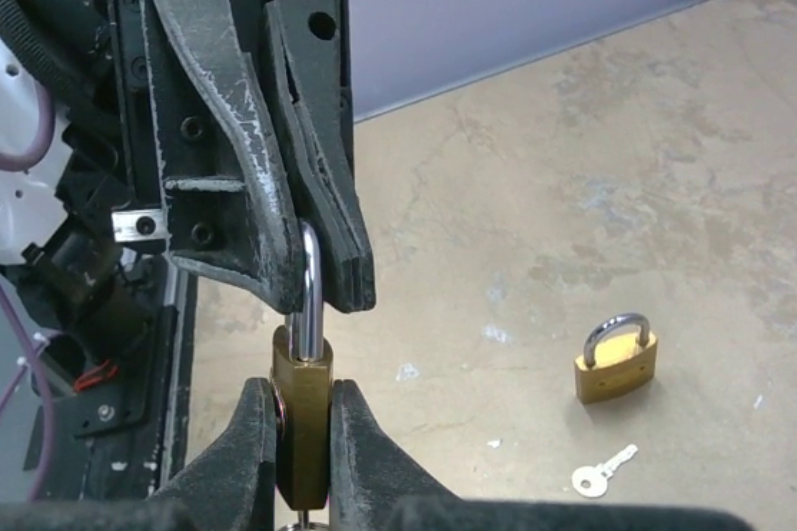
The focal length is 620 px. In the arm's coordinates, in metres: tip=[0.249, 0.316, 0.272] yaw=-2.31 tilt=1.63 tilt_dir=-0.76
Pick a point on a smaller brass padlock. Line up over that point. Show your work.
Smaller brass padlock: pixel (614, 365)
Going straight down, the gripper lands at: (305, 389)
Offset right in the picture ~ 0.113 m
Offset up in the picture ~ 0.140 m
Picture right, in the arm's axes = (cos(yaw), sin(yaw)) = (cos(-2.31), sin(-2.31)) = (-0.674, -0.739)
Picture up, in the arm's axes = (-sin(yaw), cos(yaw)) = (0.739, -0.674)
Move = offset right * picture right + offset up * picture up = 0.113 * (-0.674, -0.739) + 0.140 * (0.739, -0.674) = (0.027, -0.178) m
Target = tip + move = (0.249, 0.316) + (0.027, -0.178) = (0.276, 0.138) m
Distance to move = sqrt(0.027**2 + (-0.178)**2) = 0.180 m
Lined up before the move (within 0.02 m)? 0.180 >= 0.02, so no
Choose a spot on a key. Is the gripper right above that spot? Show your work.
Key: pixel (588, 480)
Going straight down, the gripper lands at: (305, 389)
Offset right in the picture ~ 0.084 m
Offset up in the picture ~ 0.090 m, after correcting for the viewing angle (in raw pixels, the point is below the landing spot)
Picture right, in the arm's axes = (cos(yaw), sin(yaw)) = (cos(-2.31), sin(-2.31)) = (-0.674, -0.739)
Picture up, in the arm's axes = (-sin(yaw), cos(yaw)) = (0.739, -0.674)
Move = offset right * picture right + offset up * picture up = 0.084 * (-0.674, -0.739) + 0.090 * (0.739, -0.674) = (0.010, -0.123) m
Target = tip + move = (0.249, 0.316) + (0.010, -0.123) = (0.259, 0.193) m
Distance to move = sqrt(0.010**2 + (-0.123)**2) = 0.123 m
Lined up (within 0.02 m)? 0.123 >= 0.02, so no
